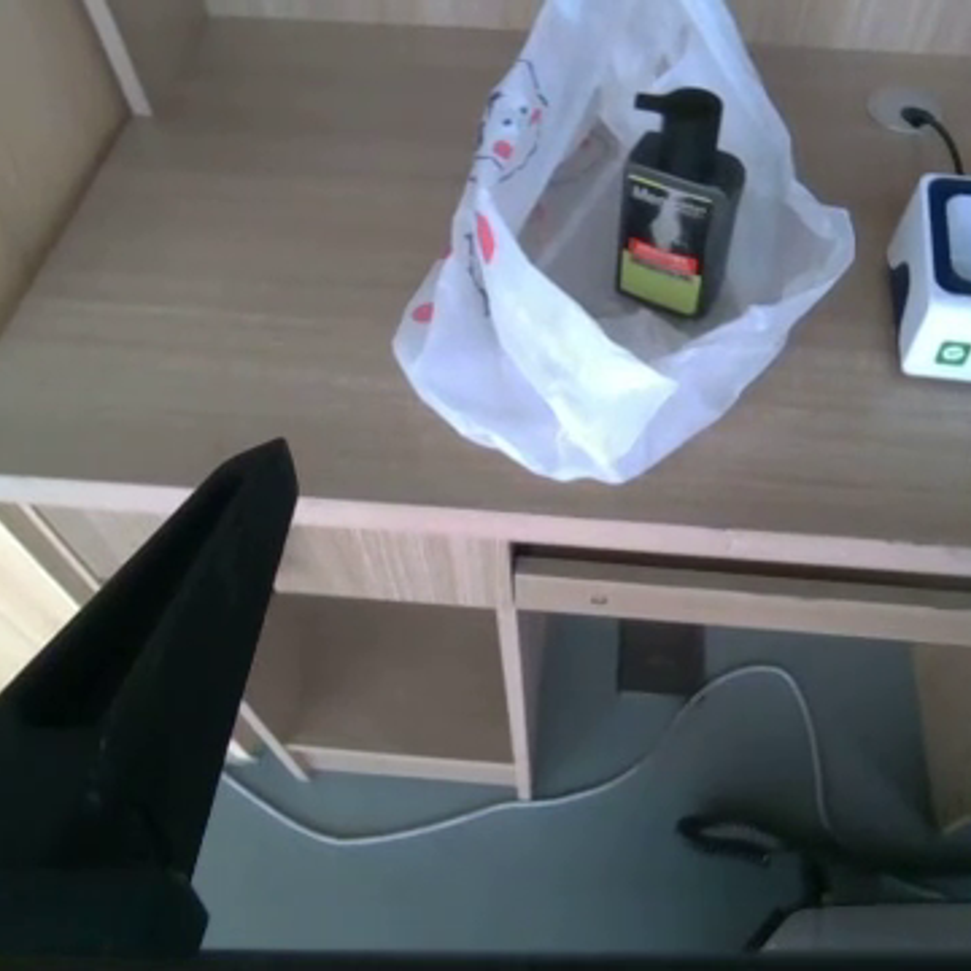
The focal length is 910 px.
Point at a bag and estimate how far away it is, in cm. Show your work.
Pixel: (527, 351)
Edges: (476, 150), (789, 336)
Size in pixels = √((789 − 476)² + (336 − 150)²) = 364 px
Actual size ≈ 18.6 cm
Distance = focal length × actual size / size in pixels = 910 × 18.6 / 364 = 46.5 cm
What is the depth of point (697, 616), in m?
0.589
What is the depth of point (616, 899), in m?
1.014
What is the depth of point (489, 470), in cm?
48.6
